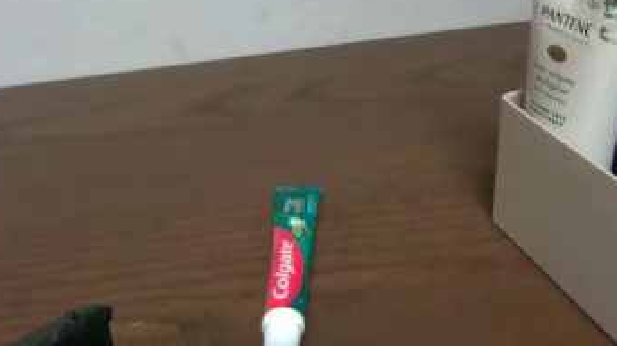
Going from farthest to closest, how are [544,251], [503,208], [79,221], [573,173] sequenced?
[79,221] > [503,208] > [544,251] > [573,173]

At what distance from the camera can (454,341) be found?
29.6 cm

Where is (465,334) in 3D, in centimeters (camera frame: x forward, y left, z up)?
(29.9, -8.1, -8.3)

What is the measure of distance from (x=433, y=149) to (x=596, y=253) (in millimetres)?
185

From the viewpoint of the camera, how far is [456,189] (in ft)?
1.302

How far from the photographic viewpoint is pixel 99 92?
578 millimetres

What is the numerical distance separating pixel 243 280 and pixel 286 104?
0.209 meters

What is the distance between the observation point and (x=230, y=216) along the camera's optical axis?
40.3 centimetres

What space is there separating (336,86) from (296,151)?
10.9 cm

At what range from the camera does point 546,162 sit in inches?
11.39

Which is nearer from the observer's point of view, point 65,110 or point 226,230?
point 226,230

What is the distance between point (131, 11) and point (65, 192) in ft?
0.707

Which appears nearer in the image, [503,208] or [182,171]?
[503,208]

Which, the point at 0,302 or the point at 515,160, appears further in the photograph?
the point at 0,302

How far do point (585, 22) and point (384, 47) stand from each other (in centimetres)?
35.9

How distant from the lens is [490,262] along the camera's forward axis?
0.336 metres

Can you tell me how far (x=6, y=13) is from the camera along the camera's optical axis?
0.568m

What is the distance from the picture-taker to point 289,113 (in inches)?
19.99

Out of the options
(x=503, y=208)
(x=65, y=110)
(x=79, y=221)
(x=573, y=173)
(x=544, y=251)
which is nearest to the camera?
(x=573, y=173)

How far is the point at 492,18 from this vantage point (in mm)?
619

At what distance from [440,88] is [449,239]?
0.657ft

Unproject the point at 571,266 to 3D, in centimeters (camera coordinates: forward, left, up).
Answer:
(29.2, -13.6, -4.9)

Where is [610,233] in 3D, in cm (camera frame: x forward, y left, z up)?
(25.4, -13.8, -2.8)
